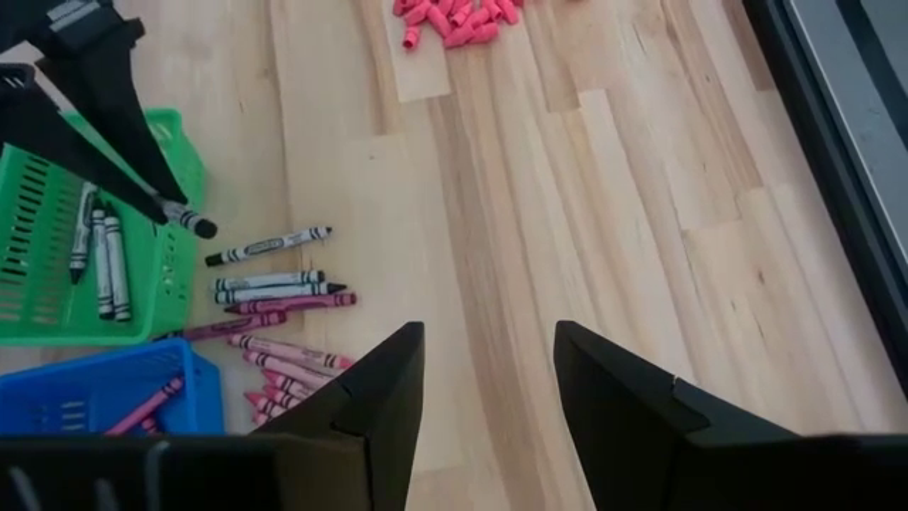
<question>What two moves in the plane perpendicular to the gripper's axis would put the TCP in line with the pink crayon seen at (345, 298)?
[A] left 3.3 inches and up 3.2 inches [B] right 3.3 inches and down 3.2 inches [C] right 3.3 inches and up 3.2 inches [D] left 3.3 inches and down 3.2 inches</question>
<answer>[D]</answer>
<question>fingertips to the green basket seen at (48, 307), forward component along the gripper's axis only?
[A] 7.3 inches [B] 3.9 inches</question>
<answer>[A]</answer>
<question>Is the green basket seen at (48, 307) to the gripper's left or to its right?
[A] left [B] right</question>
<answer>[A]</answer>
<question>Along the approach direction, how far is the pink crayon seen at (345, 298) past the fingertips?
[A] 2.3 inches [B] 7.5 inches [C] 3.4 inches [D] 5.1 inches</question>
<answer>[B]</answer>
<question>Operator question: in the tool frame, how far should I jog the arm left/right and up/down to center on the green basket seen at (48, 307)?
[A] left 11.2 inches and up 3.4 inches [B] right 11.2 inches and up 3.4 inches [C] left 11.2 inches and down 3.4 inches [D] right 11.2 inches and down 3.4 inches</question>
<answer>[C]</answer>
